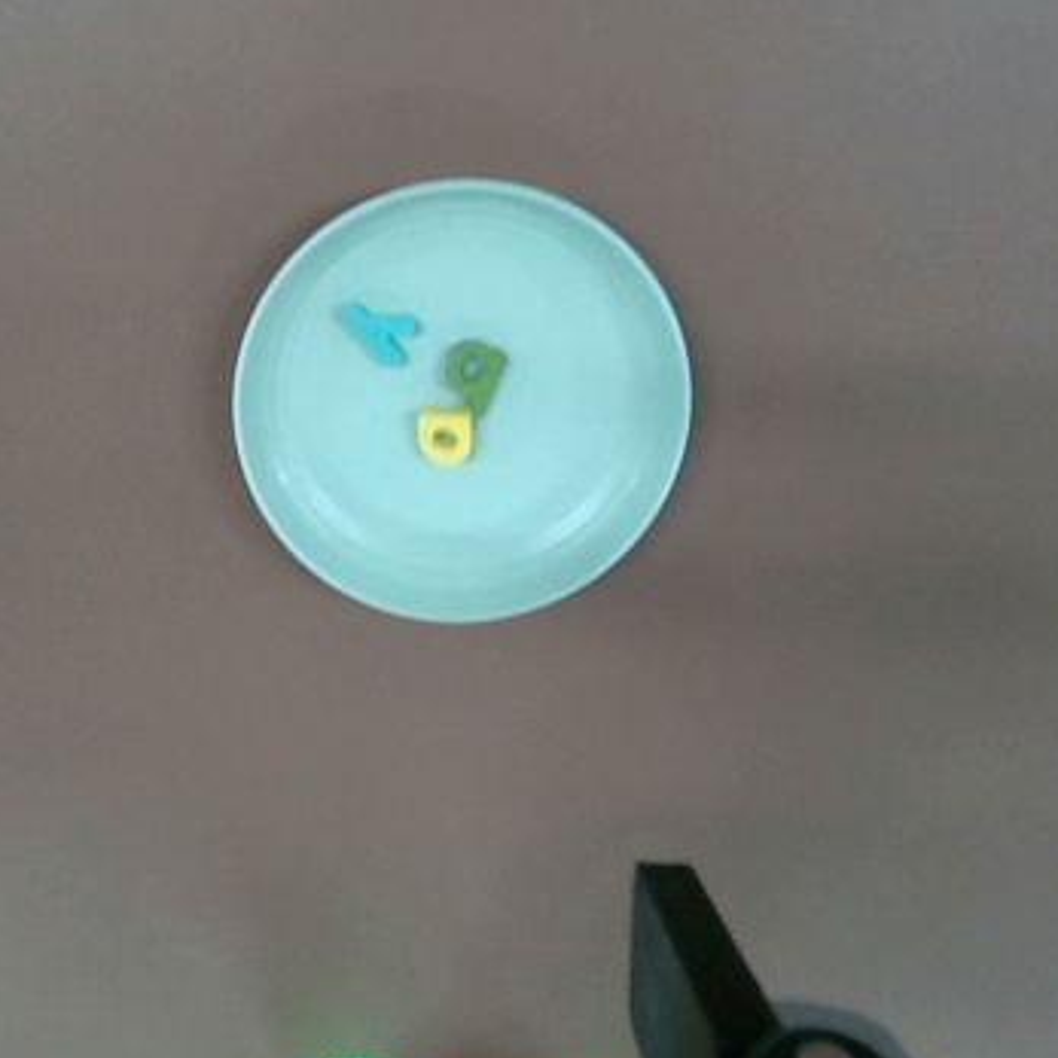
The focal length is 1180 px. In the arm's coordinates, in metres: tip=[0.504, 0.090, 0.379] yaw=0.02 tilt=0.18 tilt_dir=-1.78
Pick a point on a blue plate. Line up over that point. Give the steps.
Blue plate: pixel (553, 416)
Going straight down, the gripper lands at: (373, 352)
Offset right in the image: about 0.079 m
Offset up in the image: about -0.031 m
Image right, in the arm's axes = (cos(yaw), sin(yaw)) = (cos(0.02), sin(0.02)) = (1.000, 0.020)
Image up, in the arm's axes = (-sin(yaw), cos(yaw)) = (-0.020, 1.000)
Move = offset right * image right + offset up * image up = 0.079 * (1.000, 0.020) + (-0.031) * (-0.020, 1.000) = (0.080, -0.029) m
New position = tip + move = (0.504, 0.090) + (0.080, -0.029) = (0.584, 0.061) m
Distance to move = sqrt(0.080^2 + (-0.029)^2) = 0.085 m
Lined up to begin with (within 0.02 m)? 0.085 >= 0.02, so no
